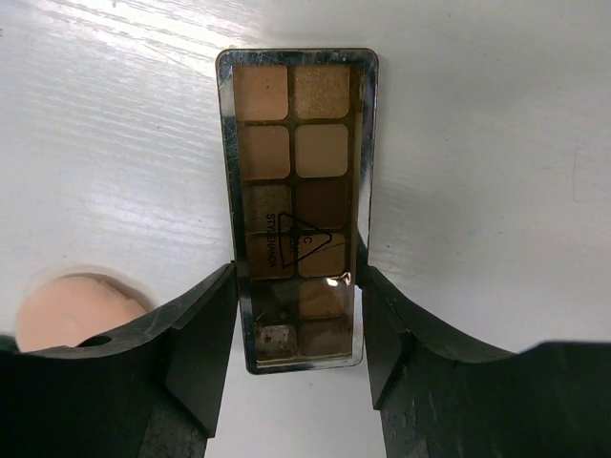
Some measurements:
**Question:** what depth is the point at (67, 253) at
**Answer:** Its depth is about 15.4 centimetres.

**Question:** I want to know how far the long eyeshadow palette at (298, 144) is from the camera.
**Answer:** Maybe 13.5 centimetres.

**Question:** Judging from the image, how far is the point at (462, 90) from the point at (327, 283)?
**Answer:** That's roughly 9.0 centimetres.

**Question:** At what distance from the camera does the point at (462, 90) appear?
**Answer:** That's 13.5 centimetres.

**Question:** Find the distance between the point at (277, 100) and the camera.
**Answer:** 12.8 centimetres or so.

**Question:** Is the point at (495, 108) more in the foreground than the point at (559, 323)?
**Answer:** Yes

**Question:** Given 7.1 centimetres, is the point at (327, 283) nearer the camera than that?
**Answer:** No

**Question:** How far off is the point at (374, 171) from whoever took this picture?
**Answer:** That's 14.5 centimetres.

